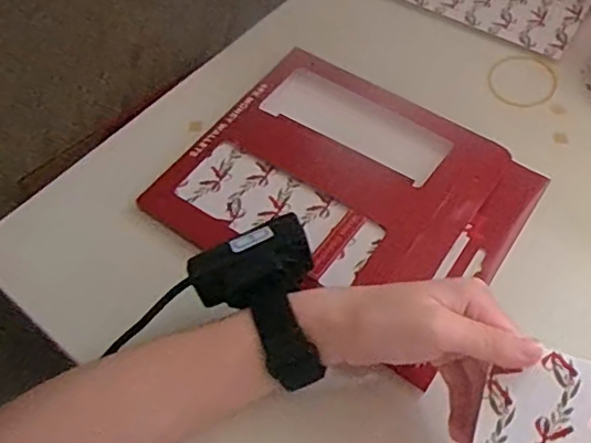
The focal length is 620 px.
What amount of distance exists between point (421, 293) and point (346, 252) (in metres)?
0.106

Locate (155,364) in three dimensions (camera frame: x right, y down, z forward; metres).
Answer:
(-0.075, 0.076, 0.340)

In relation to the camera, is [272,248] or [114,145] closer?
[272,248]

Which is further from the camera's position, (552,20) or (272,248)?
(552,20)

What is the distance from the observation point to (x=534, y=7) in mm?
560

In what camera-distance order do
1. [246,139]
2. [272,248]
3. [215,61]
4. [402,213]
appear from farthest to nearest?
[215,61], [246,139], [402,213], [272,248]

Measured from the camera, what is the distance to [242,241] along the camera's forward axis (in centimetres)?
35.5

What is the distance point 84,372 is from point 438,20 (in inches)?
16.42

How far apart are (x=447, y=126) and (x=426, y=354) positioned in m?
0.224

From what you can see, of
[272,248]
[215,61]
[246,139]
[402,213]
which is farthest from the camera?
[215,61]

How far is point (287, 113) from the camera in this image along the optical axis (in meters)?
0.499

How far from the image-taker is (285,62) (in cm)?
51.4

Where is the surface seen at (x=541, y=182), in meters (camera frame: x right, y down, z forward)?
(0.183, -0.029, 0.454)

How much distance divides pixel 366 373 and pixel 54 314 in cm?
22.1

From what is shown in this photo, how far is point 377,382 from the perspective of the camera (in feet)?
1.234

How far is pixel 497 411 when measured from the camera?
0.305m

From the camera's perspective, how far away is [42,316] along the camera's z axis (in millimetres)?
439

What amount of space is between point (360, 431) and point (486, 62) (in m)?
0.331

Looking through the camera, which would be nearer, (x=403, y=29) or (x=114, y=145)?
(x=114, y=145)

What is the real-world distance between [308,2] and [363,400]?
1.206 ft

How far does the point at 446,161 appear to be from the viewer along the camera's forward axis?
1.481ft

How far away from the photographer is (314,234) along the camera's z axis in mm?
422

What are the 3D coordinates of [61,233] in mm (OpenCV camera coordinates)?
(-165, 8, 444)
